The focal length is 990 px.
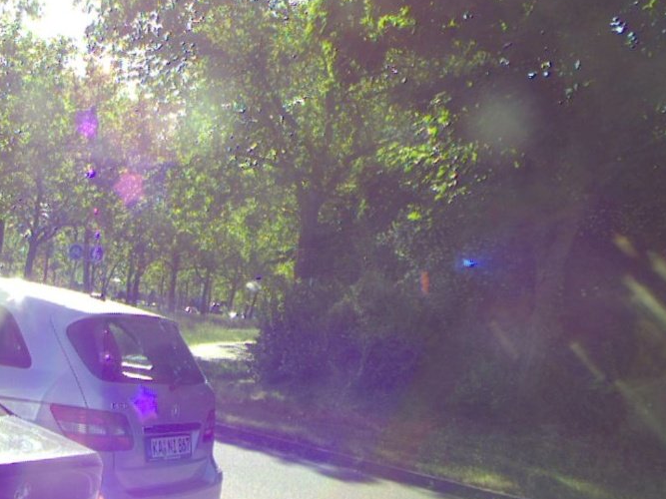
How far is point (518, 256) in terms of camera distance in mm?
17682

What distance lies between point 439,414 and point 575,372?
1961 millimetres

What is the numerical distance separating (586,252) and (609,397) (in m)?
4.05

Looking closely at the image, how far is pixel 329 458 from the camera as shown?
1263 cm

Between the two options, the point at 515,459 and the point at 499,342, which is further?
the point at 499,342

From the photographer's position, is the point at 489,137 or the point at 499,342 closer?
the point at 489,137

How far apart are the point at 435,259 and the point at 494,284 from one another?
3.65 ft

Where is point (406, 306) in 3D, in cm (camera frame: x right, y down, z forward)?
(108, 88, 1620)

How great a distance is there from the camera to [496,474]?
12096 millimetres

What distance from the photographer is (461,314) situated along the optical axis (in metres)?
17.5

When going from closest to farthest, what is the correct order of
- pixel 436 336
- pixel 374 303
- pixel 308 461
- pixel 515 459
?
pixel 308 461
pixel 515 459
pixel 436 336
pixel 374 303

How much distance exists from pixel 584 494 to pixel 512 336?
4.22m

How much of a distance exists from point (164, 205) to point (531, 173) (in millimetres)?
20850

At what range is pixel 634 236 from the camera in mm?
17044

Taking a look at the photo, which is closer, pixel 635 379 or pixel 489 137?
pixel 489 137

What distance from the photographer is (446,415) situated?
15209mm

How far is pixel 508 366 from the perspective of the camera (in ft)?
49.7

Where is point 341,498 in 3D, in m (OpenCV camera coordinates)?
(0.07, 2.39, 9.97)

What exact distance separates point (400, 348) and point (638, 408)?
3611 mm

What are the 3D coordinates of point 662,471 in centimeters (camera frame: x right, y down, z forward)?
(388, 262, 1314)

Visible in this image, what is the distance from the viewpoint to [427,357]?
16936 millimetres

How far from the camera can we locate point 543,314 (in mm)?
14485

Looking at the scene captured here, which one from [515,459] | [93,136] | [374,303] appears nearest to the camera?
[515,459]
